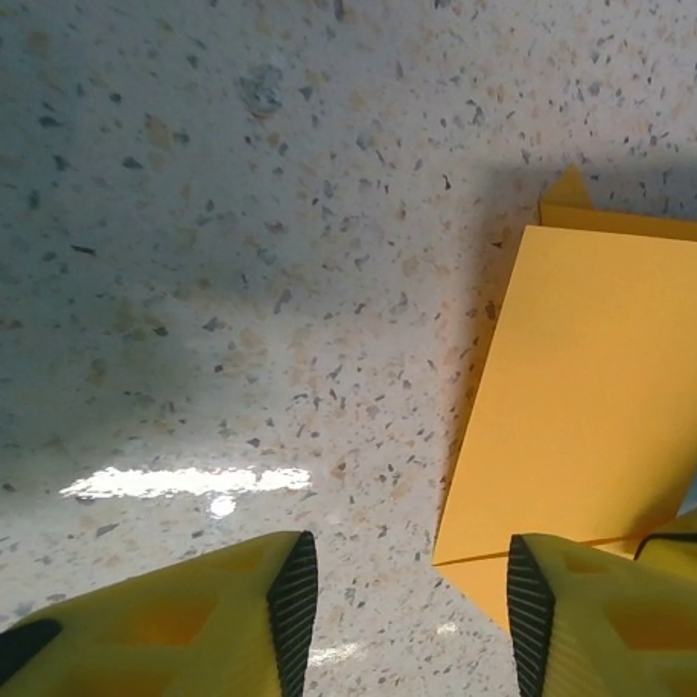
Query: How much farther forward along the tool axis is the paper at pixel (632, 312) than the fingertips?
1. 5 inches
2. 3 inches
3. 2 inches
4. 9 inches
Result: 2.
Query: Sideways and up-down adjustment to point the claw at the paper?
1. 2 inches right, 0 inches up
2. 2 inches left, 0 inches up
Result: 1.
